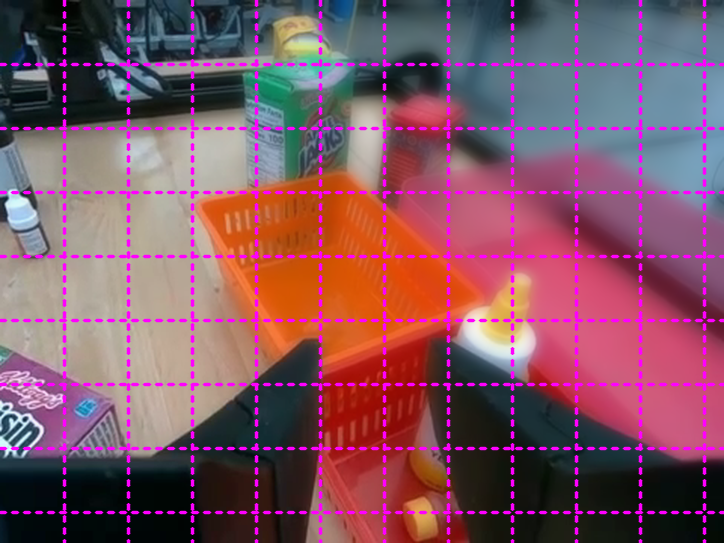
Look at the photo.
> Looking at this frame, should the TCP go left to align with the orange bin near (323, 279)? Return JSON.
{"answer": true}
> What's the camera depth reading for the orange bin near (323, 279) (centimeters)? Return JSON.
{"answer_cm": 34.2}
